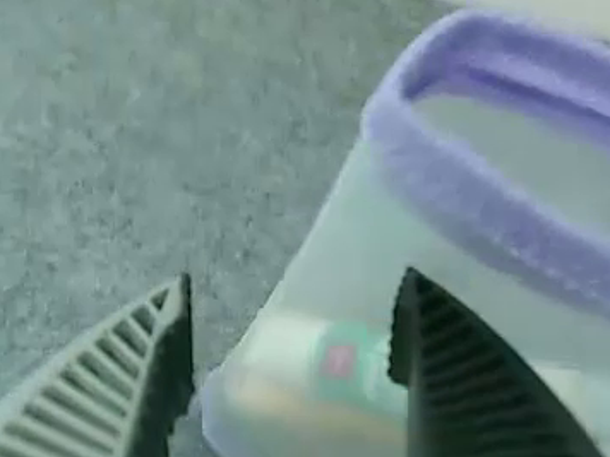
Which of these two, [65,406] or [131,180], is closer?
[65,406]

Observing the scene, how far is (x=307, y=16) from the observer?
17.45 inches

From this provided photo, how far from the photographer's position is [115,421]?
9.5 centimetres

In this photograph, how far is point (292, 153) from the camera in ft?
1.247

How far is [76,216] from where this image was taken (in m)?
0.325

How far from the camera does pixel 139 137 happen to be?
358mm

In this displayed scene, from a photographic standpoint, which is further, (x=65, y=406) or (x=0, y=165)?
(x=0, y=165)

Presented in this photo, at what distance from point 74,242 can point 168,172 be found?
0.187ft

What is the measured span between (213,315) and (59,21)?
0.593ft

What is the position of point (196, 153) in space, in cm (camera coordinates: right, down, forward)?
(-5.2, -3.6, 36.3)

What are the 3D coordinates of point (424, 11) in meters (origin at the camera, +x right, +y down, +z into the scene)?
(0.074, -0.135, 0.476)

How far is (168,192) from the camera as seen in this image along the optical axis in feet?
1.133

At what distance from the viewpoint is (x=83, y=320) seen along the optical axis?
0.986 ft

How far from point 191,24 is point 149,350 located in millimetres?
330

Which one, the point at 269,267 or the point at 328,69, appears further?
the point at 328,69

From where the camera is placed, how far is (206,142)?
1.208 ft

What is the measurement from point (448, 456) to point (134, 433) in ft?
0.121

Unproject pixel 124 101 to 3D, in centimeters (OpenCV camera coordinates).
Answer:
(-8.8, -6.2, 36.8)

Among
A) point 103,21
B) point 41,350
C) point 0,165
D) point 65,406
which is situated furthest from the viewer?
point 103,21

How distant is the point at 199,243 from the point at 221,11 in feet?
0.514

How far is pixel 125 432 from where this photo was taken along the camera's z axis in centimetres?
9.4

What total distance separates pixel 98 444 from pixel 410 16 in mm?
419

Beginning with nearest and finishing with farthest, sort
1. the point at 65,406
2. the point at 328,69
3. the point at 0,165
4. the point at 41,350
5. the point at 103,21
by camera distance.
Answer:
the point at 65,406 < the point at 41,350 < the point at 0,165 < the point at 103,21 < the point at 328,69
